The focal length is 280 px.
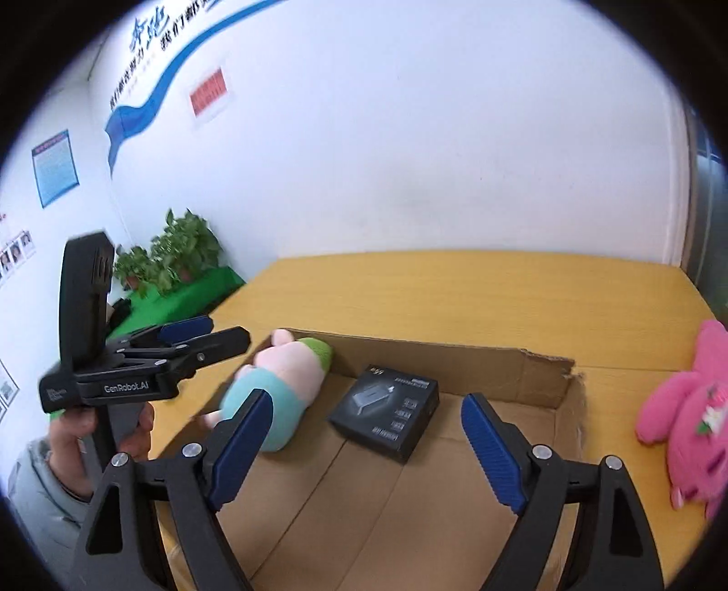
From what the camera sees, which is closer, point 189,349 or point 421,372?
point 189,349

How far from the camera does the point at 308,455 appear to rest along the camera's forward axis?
0.325 meters

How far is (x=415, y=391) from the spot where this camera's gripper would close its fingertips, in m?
0.205

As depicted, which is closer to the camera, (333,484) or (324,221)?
(333,484)

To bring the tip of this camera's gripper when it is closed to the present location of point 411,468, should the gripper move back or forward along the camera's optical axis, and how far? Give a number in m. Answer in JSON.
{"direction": "forward", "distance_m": 0.150}

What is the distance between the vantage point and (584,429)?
7.22 inches

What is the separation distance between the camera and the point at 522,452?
0.254 feet

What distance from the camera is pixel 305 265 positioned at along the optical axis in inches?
35.54

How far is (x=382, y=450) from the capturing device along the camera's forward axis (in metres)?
0.290

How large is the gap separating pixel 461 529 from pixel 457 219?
68.5 cm

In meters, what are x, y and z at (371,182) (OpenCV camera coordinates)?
(0.015, -0.369, 0.716)

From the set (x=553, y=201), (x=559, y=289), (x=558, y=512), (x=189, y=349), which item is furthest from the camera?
(x=553, y=201)

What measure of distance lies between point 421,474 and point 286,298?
0.580 metres

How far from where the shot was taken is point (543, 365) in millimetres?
272

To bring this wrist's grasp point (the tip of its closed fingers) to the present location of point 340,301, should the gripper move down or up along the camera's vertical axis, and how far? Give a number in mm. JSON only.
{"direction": "up", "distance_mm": 69}

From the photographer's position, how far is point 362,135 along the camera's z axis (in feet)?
2.082

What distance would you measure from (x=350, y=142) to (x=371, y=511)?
2.620ft

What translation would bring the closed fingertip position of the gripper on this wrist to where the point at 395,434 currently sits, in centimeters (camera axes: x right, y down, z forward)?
(3.0, 9.0, 14.9)

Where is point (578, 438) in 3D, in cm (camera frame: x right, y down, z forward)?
(19.3, 11.1, 18.0)

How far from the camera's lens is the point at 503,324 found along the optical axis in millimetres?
440

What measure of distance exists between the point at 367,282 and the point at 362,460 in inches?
18.03

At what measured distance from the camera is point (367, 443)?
11.74 inches

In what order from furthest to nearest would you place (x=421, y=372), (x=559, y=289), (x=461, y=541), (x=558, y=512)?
(x=559, y=289)
(x=421, y=372)
(x=461, y=541)
(x=558, y=512)

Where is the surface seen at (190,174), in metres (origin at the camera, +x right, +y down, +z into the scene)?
(-0.780, -0.628, 0.950)

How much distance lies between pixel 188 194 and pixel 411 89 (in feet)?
3.542

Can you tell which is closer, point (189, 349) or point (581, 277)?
point (189, 349)

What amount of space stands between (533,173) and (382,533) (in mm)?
744
